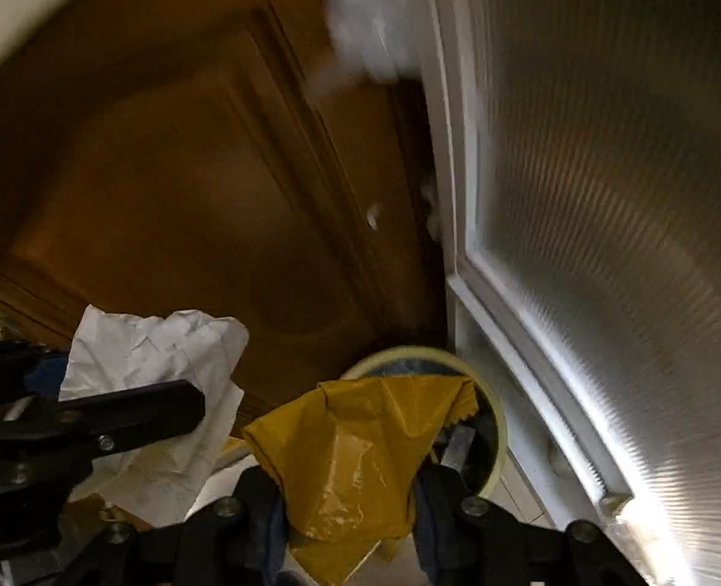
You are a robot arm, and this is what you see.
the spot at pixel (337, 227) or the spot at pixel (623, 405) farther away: the spot at pixel (337, 227)
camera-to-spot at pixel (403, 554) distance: 0.53 m
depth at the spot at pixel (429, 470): 0.10 m
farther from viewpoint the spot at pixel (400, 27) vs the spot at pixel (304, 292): the spot at pixel (304, 292)
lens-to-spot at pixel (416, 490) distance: 0.09 m
